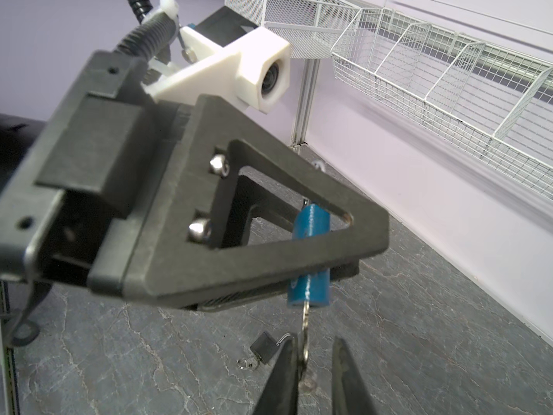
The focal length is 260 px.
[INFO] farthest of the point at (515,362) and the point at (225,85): the point at (515,362)
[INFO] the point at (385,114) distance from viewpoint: 64.5cm
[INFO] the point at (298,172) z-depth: 9.6cm
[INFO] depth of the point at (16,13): 44.2cm
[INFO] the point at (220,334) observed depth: 41.6cm
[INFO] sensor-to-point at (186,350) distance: 39.7cm
